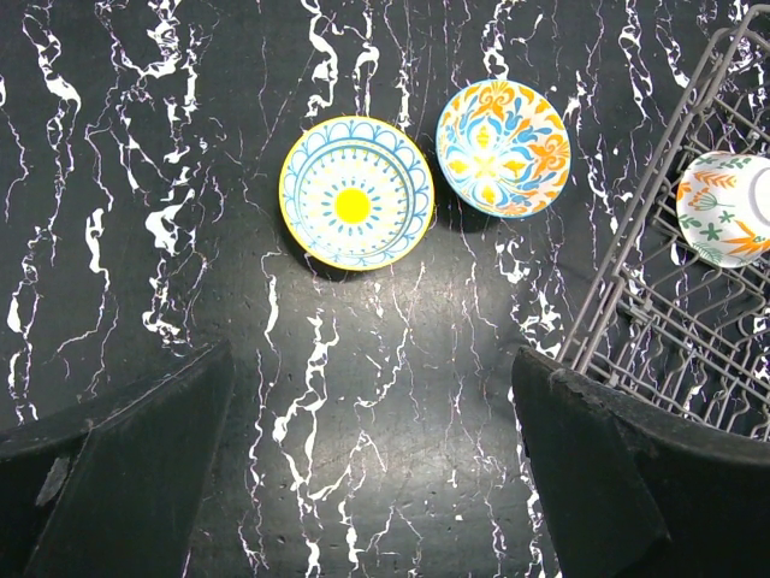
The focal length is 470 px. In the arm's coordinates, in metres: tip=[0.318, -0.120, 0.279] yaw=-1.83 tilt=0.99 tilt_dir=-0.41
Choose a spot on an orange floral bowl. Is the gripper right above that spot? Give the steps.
Orange floral bowl: pixel (501, 135)
Going straight down, the gripper lands at: (310, 343)
Error right in the image ≈ 0.172 m
Error up in the image ≈ 0.194 m
Image right, in the arm's axes = (cos(yaw), sin(yaw)) = (cos(-1.83), sin(-1.83)) = (-0.256, -0.967)
Image up, in the arm's axes = (-sin(yaw), cos(yaw)) = (0.967, -0.256)
Move = error right × image right + error up × image up = 0.172 × (-0.256, -0.967) + 0.194 × (0.967, -0.256) = (0.144, -0.216) m
New position = tip + move = (0.318, -0.120) + (0.144, -0.216) = (0.462, -0.336) m
Length of the move = √(0.144² + (-0.216)²) = 0.260 m
Lined up (within 0.02 m)? 0.260 ≥ 0.02, so no
